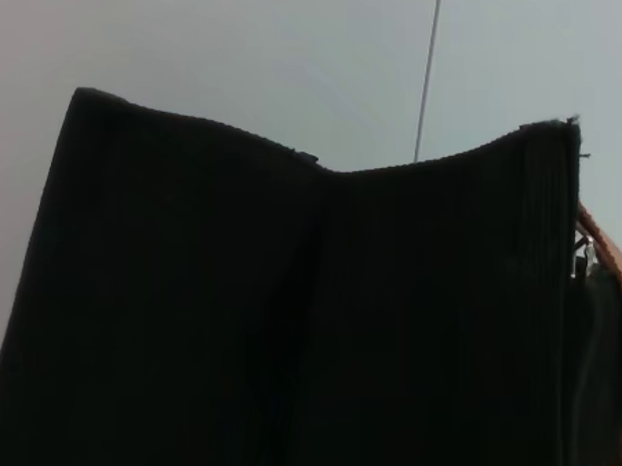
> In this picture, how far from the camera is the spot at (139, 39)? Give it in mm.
499 mm, roughly.
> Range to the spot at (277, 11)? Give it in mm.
Roughly 551 mm.
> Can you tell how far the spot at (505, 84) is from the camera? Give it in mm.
I'd say 687 mm.
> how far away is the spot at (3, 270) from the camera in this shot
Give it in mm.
That's 474 mm.
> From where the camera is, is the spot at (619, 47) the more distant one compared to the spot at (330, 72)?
Yes.
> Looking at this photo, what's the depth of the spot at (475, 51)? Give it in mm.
It's 661 mm away.
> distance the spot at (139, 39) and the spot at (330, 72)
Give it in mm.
Approximately 144 mm.
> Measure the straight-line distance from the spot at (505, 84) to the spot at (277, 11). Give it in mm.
Looks like 227 mm.
